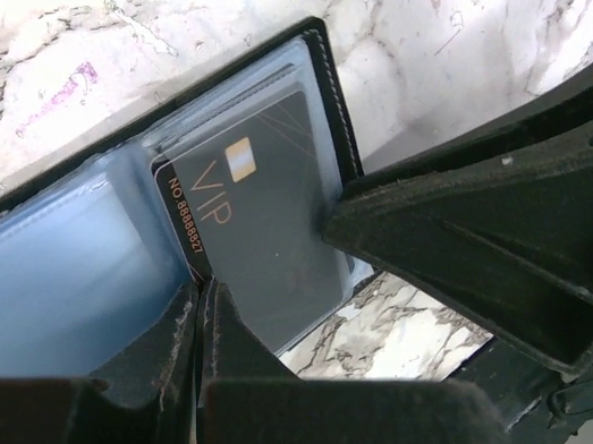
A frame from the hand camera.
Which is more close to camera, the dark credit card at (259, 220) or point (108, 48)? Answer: point (108, 48)
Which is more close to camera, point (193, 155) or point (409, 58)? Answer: point (193, 155)
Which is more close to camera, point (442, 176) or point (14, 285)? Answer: point (14, 285)
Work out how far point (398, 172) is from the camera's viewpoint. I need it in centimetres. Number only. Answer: 16.4
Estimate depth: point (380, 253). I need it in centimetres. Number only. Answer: 16.0
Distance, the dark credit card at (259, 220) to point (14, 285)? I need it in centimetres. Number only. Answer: 7.2
